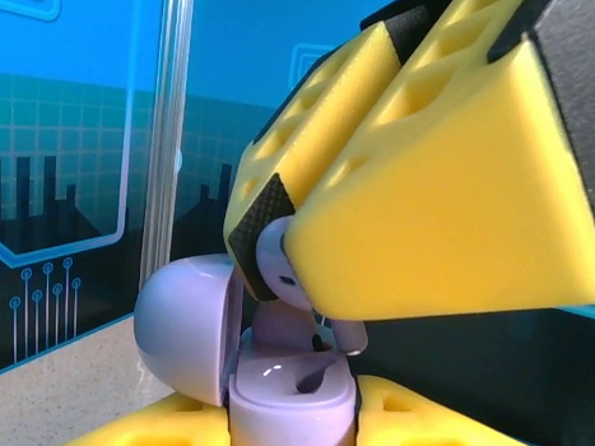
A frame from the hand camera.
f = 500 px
What distance is there between the spot at [154, 347] and the earbud located at [289, 269], in centimetres? Tell me briefly.
~2 cm
The spot at [140, 366] or the earbud located at [289, 269], which one's closer? Tell me briefly.
Pretty sure it's the earbud located at [289, 269].
Any idea how far the spot at [484, 3] is from the spot at [162, 292], in centimetres? Tell me briefly.
Somewhere around 7 cm.
